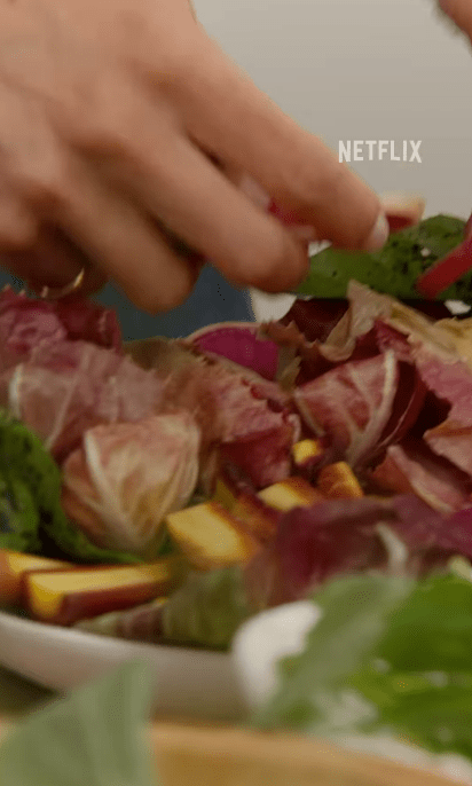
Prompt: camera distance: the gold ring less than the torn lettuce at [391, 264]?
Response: Yes.

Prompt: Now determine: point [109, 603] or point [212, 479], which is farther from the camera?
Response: My answer is point [212, 479].

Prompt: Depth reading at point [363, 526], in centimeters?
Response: 32.2 cm from the camera.

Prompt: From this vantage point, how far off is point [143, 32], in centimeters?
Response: It's roughly 40.3 cm from the lens.

